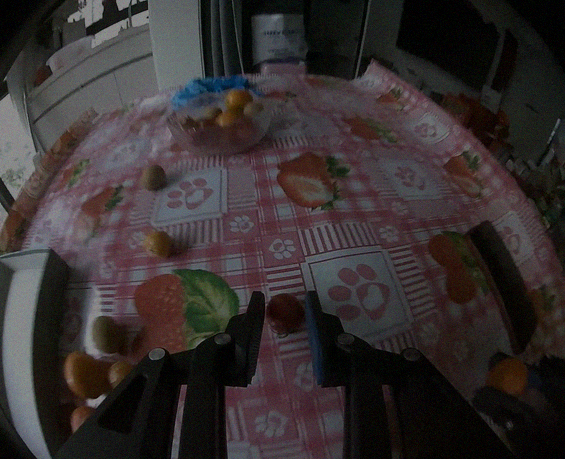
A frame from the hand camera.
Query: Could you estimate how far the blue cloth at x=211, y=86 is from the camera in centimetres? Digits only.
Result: 34.1
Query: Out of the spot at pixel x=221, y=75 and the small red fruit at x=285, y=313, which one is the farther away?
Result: spot at pixel x=221, y=75
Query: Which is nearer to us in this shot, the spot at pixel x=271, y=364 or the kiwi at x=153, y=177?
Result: spot at pixel x=271, y=364
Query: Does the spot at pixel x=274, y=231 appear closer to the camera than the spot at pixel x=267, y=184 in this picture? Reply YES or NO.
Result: YES
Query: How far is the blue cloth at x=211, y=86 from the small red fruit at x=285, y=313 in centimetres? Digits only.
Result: 44.4
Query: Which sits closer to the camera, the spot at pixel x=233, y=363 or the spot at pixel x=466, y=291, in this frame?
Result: spot at pixel x=233, y=363
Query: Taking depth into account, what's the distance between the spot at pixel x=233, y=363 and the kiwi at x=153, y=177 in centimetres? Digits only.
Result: 19.9
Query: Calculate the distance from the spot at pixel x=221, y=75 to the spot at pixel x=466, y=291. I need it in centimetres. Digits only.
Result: 131.5
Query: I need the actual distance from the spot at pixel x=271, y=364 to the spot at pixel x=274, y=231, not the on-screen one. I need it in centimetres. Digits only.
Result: 10.2
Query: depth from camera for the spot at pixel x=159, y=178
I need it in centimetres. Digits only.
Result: 19.3
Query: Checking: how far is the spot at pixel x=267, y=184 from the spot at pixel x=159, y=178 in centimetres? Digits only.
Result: 11.4
